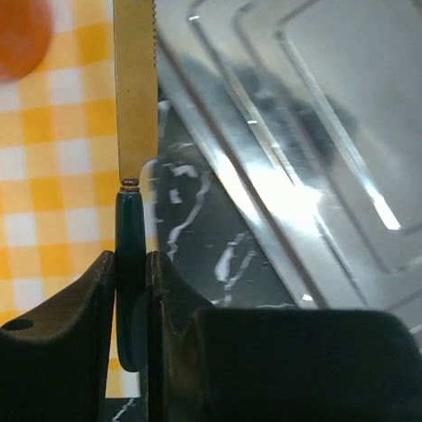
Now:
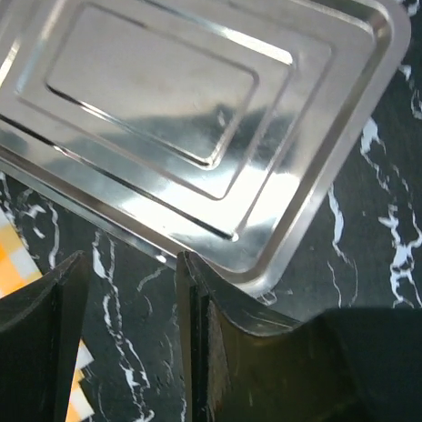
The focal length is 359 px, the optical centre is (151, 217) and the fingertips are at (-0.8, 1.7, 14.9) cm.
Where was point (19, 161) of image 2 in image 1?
[198, 98]
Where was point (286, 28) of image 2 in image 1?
out of view
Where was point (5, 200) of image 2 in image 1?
[155, 136]
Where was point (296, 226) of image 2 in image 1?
out of view
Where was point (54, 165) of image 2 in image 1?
[234, 134]
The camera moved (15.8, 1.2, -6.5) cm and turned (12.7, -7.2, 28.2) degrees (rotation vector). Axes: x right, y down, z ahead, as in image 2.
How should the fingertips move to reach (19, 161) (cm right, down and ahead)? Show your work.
Match in image 1: (198, 98)
Lens distortion: small
Without the rotation = (198, 98) rotated by (-12.7, 7.2, -28.2) degrees = (198, 159)
Disparity in x = 198 - 19 = 179 px
Pixels from centre = 198 - 151 = 47 px
Depth = (focal length × move right - pixels from centre × move ahead) / disparity = (359 × 15.8 - 47 × (-6.5)) / 179 = (5672.2 - (-305.5)) / 179 = 5977.7 / 179 = 33.4 cm
Right of the camera = (x - centre x) × depth / focal length = (19 - 151) × 33.4 / 359 = -12.3 cm
Down from the camera = (y - centre y) × depth / focal length = (161 - 217) × 33.4 / 359 = -5.2 cm
From the fingertips = (right, down, depth) - fingertips = (-12.3, -5.2, 33.4) - (-0.8, 1.7, 14.9) = (-11.5, -6.9, 18.5) cm
Between the fingers? no
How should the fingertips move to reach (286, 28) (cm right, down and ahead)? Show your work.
Match in image 1: out of view, so can't triangulate
Depth ≈ 28.8 cm
Right of the camera ≈ 11.0 cm
Down from the camera ≈ -15.3 cm
From the fingertips = (right, down, depth) - fingertips = (11.0, -15.3, 28.8) - (-0.8, 1.7, 14.9) = (11.8, -17.0, 13.9) cm
Between the fingers? no
